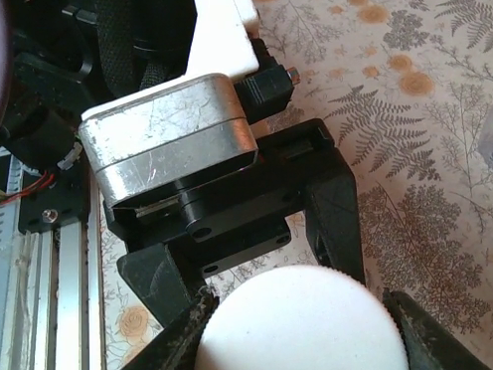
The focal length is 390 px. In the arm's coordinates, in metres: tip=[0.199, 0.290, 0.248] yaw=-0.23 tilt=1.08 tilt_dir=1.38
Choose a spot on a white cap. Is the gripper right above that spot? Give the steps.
White cap: at (301, 333)
Where the gripper would land: (298, 313)
Error right in the image ~ 0.002 m
Error up in the image ~ -0.010 m
Image right, in the arm's axes = (cos(yaw), sin(yaw)) = (cos(-0.23), sin(-0.23)) = (0.974, -0.228)
Image up, in the arm's axes = (-sin(yaw), cos(yaw)) = (0.228, 0.974)
Move = error right * image right + error up * image up = 0.002 * (0.974, -0.228) + (-0.010) * (0.228, 0.974) = (0.000, -0.010) m
New position = tip + move = (0.199, 0.290) + (0.000, -0.010) = (0.199, 0.280) m
Distance to move = sqrt(0.000**2 + (-0.010)**2) = 0.010 m
Lined up (within 0.02 m)? 0.010 < 0.02, so yes
